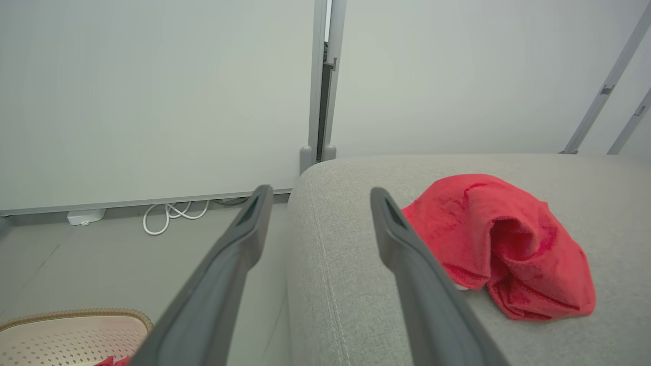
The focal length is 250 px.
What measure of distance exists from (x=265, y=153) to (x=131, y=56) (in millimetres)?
401

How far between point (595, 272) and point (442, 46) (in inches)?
25.79

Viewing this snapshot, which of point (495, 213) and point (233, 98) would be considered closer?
point (495, 213)

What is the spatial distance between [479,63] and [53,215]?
1465 millimetres

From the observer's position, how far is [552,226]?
209 mm

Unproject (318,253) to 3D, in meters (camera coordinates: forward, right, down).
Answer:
(0.326, -0.008, 0.095)

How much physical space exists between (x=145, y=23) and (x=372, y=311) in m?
0.719

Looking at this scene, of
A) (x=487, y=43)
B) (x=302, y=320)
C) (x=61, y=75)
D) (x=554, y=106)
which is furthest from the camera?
(x=554, y=106)

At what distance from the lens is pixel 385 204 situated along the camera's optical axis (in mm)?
90

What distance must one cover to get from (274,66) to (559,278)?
2.215 feet

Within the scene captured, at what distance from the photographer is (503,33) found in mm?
707

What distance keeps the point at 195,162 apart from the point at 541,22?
112.9 centimetres

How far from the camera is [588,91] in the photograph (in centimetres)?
89.2

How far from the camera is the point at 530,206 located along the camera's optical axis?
219 millimetres

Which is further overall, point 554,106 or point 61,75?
point 554,106

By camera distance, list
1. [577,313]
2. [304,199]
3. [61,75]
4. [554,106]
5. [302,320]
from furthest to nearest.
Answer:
[554,106]
[61,75]
[304,199]
[302,320]
[577,313]

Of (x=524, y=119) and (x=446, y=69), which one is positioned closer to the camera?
(x=446, y=69)

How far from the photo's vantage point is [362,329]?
23.6cm

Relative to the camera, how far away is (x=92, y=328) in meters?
0.413

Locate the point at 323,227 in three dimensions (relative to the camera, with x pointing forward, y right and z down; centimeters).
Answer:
(35.5, 0.0, 6.6)

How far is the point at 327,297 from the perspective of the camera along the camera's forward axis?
275 millimetres

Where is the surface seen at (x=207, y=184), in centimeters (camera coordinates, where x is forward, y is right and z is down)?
(79.2, -37.2, 0.8)

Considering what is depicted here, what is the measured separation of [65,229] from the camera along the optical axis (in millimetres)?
741
